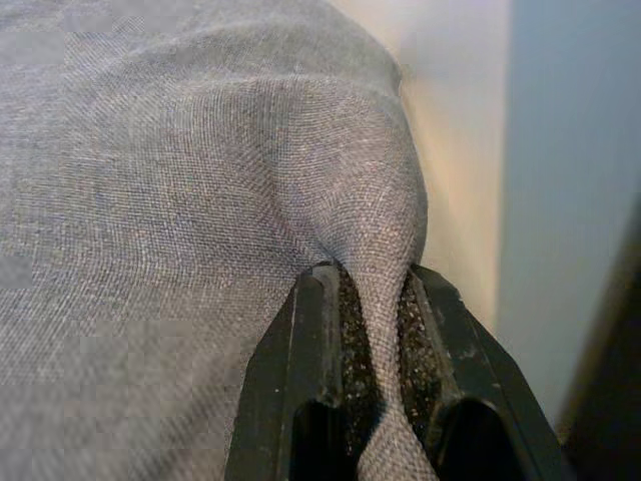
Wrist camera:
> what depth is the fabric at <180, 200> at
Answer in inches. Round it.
About 4 in.
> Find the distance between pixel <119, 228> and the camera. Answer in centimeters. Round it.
The depth is 10 cm.
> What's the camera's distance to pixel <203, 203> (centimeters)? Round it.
Around 10 cm.
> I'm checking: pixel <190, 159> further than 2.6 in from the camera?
yes
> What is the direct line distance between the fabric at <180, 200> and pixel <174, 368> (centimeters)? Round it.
I'd say 4 cm.
